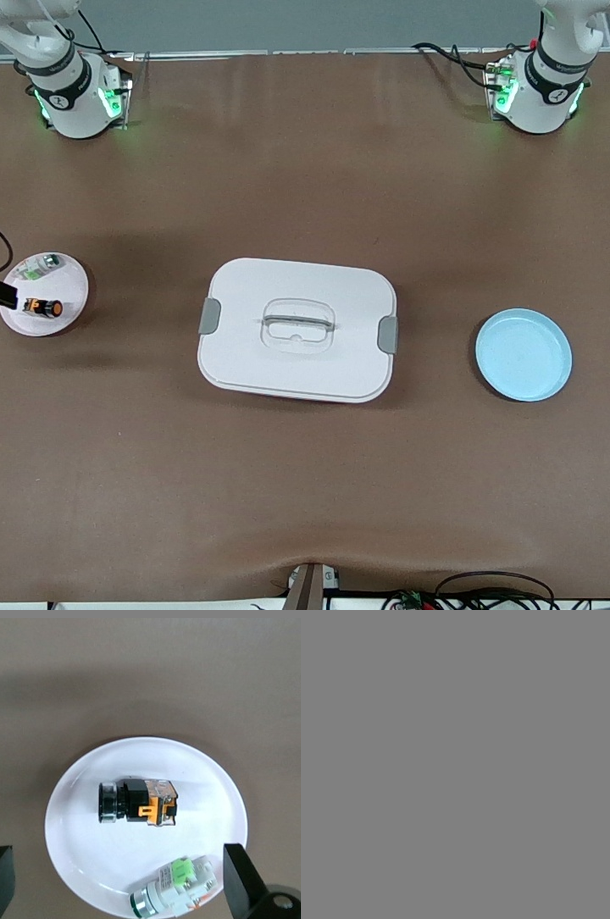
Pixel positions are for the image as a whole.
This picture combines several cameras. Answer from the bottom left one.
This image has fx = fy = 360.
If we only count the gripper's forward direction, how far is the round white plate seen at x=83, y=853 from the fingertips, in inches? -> 6.9 in
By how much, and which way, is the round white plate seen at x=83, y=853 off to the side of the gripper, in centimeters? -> left 4.4 cm
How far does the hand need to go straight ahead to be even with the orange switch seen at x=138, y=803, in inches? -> 5.1 in
